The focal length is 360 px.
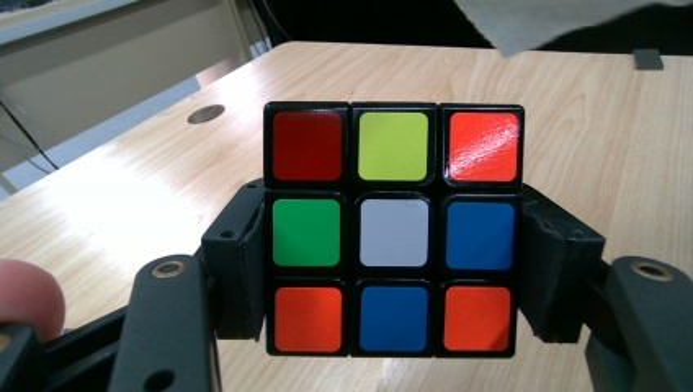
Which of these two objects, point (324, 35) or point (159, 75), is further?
point (159, 75)

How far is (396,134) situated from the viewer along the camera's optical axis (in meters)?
0.079

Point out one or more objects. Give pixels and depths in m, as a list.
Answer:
- cube (393, 227): 0.080 m

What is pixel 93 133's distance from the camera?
54.70 inches

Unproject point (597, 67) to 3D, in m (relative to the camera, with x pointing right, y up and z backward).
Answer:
(0.257, 0.132, -0.361)

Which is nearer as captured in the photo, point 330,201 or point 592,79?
point 330,201

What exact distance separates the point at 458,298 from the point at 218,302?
5.2 cm

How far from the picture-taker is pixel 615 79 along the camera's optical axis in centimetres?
33.8

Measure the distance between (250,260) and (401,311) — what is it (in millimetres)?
36

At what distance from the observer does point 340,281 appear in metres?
0.081

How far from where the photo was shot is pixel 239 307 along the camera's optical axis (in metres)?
0.073

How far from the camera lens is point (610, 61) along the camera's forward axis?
0.365 metres

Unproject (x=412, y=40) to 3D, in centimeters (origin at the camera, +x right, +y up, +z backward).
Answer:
(21.5, 50.6, -114.6)

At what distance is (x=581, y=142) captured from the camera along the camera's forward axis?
0.276m

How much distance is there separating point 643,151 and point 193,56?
1.753 m

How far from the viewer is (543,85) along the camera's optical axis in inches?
13.87

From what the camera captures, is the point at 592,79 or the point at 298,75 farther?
the point at 298,75

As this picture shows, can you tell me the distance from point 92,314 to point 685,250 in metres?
0.357
